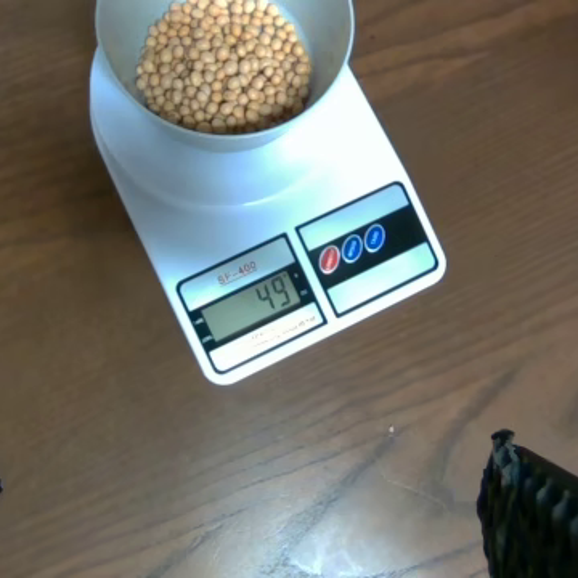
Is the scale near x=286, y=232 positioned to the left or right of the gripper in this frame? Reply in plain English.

Right, as far as I can tell.

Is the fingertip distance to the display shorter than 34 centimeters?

yes

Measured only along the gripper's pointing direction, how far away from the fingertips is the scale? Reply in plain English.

20.3 centimeters ahead.

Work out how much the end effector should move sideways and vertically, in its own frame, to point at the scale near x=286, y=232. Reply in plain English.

It's 2.5 centimeters right and 2.6 centimeters down.

